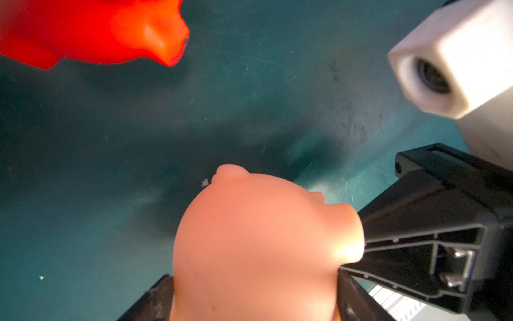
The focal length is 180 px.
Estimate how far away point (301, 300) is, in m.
0.079
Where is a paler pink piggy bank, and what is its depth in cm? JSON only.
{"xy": [264, 244], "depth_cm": 8.1}
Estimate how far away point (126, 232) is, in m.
0.139
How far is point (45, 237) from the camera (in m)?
0.124
